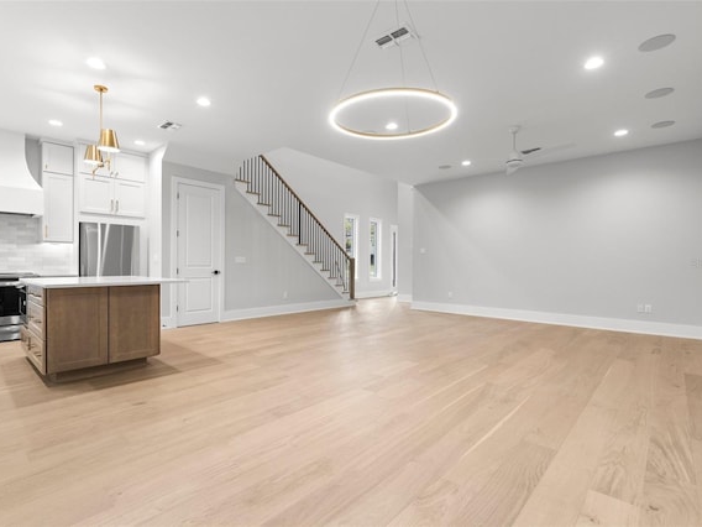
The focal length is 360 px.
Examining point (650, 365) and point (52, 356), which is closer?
point (52, 356)

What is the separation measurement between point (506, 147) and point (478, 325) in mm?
3069

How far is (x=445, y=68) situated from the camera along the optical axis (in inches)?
142

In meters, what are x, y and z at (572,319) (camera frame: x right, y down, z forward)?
(4.04, 1.03, 6.79)

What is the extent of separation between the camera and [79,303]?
3.37 meters

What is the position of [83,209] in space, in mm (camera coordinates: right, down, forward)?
(-4275, -857, 5677)

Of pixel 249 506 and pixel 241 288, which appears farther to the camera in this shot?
pixel 241 288

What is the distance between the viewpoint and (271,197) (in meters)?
8.34

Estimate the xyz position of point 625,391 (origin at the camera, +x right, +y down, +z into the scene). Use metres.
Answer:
(2.41, 1.13, 3.29)

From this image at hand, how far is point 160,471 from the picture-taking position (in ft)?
6.25

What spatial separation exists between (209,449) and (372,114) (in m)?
4.22

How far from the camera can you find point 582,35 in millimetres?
3111

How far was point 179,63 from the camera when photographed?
3.50 metres

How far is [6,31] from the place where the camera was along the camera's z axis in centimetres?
296

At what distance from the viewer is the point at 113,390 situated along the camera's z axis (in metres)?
3.13

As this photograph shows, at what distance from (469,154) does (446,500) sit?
583 cm

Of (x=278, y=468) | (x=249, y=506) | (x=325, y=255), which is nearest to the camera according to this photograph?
(x=249, y=506)

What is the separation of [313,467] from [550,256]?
6551mm

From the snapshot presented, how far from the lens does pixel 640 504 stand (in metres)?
1.75

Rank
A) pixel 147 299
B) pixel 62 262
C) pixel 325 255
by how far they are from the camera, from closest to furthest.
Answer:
pixel 147 299, pixel 62 262, pixel 325 255

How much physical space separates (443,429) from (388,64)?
320cm

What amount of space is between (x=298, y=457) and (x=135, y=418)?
4.36 feet

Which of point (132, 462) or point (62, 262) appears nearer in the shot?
point (132, 462)
